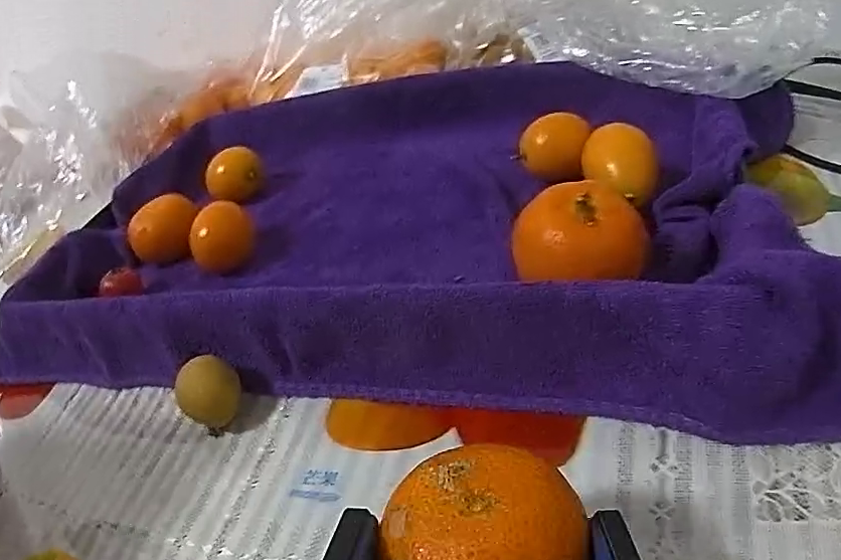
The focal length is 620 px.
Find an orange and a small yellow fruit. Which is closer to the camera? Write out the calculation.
Orange: at (483, 530), depth ≈ 10.4 cm
Small yellow fruit: at (204, 385), depth ≈ 19.3 cm
Depths: 10.4 < 19.3
Closer to the camera: orange
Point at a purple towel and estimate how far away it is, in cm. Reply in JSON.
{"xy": [321, 299], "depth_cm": 17.9}
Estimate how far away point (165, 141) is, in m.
0.429
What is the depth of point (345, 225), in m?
0.279
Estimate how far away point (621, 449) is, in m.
0.166
